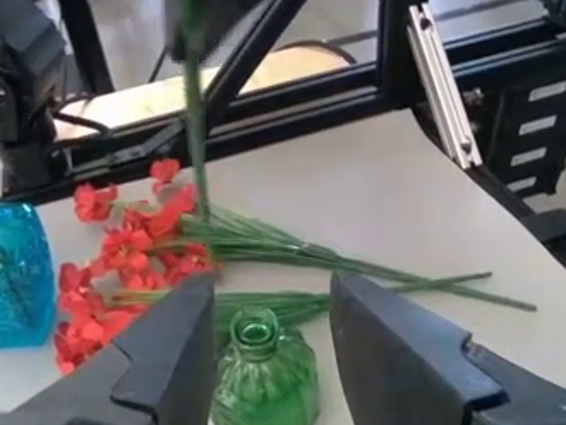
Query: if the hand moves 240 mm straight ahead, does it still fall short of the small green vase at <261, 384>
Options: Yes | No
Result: No
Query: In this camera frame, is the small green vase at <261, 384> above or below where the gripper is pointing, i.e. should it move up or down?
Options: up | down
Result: down
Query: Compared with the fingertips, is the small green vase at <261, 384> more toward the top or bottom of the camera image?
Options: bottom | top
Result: bottom
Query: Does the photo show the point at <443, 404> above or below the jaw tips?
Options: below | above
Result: below
